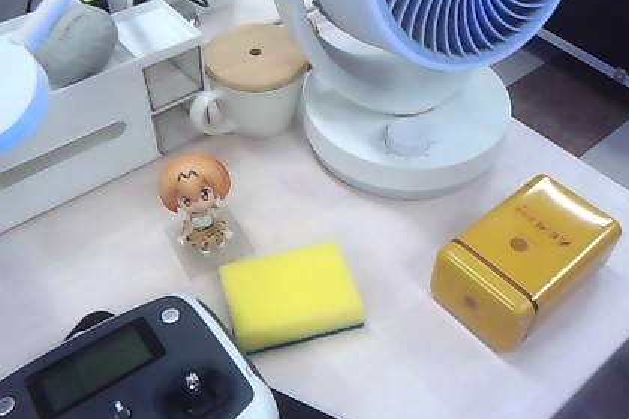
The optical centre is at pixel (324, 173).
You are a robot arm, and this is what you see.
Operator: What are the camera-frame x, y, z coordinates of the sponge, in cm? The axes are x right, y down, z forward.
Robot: [-2.1, 9.5, 53.0]
